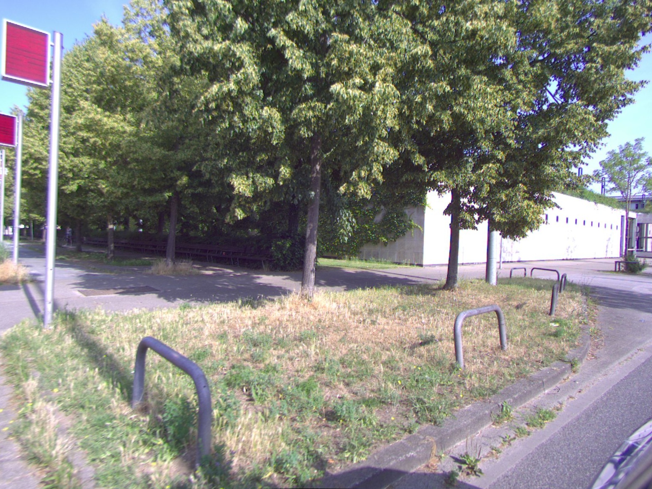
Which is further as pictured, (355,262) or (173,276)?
(355,262)

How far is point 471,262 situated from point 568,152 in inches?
636

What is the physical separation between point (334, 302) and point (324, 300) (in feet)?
0.91

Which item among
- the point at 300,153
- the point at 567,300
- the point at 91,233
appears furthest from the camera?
the point at 91,233

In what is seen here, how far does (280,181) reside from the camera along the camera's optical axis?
6.19 m

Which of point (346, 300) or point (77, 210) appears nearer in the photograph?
point (346, 300)

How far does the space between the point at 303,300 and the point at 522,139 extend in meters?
6.43

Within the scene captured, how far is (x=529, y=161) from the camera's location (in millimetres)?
9104

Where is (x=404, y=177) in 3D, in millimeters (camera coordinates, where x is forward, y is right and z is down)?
(10147, 1962, -1598)

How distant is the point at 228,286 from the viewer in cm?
1051

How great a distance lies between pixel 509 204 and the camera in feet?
29.3

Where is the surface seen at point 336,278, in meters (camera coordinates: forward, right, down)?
(13.29, 0.35, 1.06)

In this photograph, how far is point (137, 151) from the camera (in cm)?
1007

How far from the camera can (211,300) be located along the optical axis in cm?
800

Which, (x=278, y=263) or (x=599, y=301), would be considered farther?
(x=278, y=263)

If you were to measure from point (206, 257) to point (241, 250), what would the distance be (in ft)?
12.4

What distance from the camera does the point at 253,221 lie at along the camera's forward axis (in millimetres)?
19320

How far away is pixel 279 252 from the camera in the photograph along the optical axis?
1494 cm

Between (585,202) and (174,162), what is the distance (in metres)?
39.4

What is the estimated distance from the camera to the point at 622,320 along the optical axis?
8.05 metres

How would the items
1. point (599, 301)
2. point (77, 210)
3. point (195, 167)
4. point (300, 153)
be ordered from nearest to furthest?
point (195, 167)
point (300, 153)
point (599, 301)
point (77, 210)

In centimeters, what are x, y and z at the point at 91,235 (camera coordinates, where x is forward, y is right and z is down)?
(3693, -2187, -82)

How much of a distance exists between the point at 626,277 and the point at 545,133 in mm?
14778
